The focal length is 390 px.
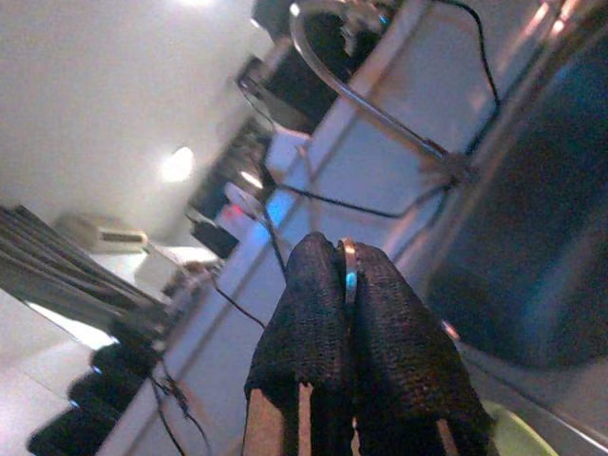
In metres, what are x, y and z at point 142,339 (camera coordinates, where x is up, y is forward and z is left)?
(-0.178, 0.607, 0.261)

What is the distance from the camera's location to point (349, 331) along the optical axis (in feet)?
0.234

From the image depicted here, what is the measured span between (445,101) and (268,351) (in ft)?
2.060

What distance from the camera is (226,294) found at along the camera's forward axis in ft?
1.849

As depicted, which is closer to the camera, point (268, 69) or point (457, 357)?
point (457, 357)

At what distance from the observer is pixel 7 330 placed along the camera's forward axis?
100.1cm

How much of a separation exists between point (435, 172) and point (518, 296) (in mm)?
215

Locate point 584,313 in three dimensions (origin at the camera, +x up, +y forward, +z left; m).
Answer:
(-0.097, 0.426, -0.316)

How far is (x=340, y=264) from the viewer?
8.4 cm

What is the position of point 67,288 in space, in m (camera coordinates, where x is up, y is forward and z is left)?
(-0.249, 1.571, 0.988)

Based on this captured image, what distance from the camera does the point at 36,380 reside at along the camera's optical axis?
0.901 metres

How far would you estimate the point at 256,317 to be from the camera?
573 millimetres

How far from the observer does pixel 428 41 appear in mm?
598

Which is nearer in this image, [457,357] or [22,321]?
[457,357]

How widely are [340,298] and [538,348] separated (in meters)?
0.468

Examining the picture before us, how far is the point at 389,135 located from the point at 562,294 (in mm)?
319

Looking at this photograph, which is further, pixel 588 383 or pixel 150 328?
pixel 150 328

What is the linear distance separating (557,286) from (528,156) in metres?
0.173

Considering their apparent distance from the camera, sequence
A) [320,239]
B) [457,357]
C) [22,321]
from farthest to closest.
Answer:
[22,321]
[320,239]
[457,357]

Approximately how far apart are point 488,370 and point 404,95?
1.481ft

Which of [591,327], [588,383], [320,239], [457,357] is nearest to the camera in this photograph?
[457,357]

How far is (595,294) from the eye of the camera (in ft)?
1.405

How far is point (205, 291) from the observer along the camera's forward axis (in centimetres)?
55.1
